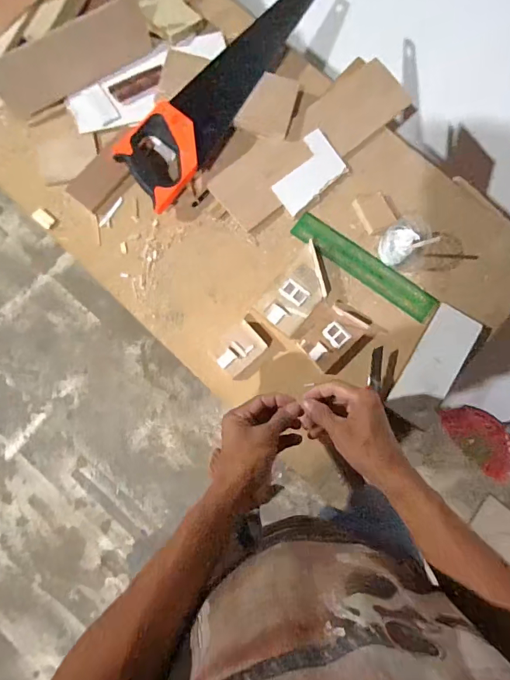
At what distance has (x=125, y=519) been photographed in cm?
133.4

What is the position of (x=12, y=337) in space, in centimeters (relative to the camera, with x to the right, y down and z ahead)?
(-80.6, -1.0, 142.6)

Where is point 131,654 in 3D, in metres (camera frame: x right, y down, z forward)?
(-0.098, 0.250, 0.339)

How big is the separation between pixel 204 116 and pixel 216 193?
0.410ft

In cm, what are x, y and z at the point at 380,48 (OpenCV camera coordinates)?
(29.9, -69.7, 98.4)

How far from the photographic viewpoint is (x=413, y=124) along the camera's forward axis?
1.011 metres

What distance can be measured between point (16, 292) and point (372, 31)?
132.7 centimetres

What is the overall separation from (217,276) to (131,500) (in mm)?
963

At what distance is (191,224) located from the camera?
2.219 feet

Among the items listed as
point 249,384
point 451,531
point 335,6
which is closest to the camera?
point 451,531

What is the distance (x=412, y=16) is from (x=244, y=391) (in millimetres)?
929

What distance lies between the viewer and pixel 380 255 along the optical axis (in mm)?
669

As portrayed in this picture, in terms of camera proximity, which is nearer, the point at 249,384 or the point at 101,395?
the point at 249,384

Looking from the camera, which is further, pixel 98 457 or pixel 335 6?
pixel 98 457

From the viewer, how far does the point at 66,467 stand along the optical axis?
136.7 cm

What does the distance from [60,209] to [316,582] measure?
0.639 metres

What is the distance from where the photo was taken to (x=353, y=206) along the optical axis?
68.3 centimetres

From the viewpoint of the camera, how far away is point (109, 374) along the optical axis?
1.428 m

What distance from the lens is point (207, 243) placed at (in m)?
0.673

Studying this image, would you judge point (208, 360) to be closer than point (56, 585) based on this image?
Yes

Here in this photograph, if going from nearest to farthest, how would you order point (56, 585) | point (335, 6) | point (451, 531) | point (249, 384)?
point (451, 531) < point (249, 384) < point (335, 6) < point (56, 585)

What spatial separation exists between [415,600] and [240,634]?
0.158 meters

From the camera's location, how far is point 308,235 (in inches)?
26.32
